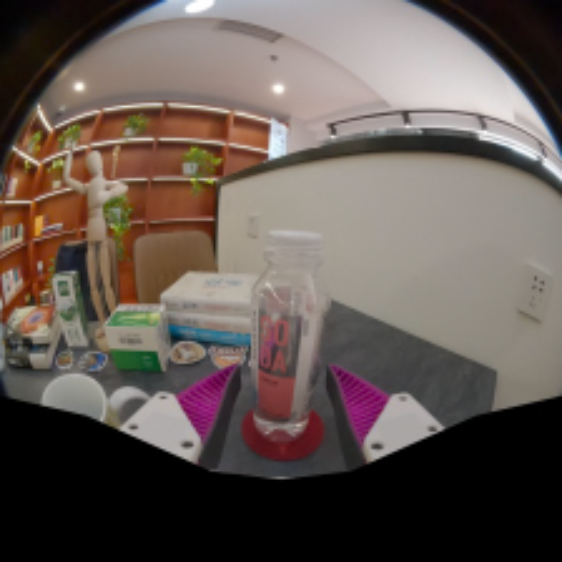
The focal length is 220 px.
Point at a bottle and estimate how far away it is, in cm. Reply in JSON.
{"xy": [289, 302], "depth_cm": 12.5}
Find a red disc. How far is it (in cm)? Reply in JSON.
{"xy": [312, 435], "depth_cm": 18.5}
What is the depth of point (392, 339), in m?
0.391
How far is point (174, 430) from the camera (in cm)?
6.3
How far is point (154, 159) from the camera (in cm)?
175.4
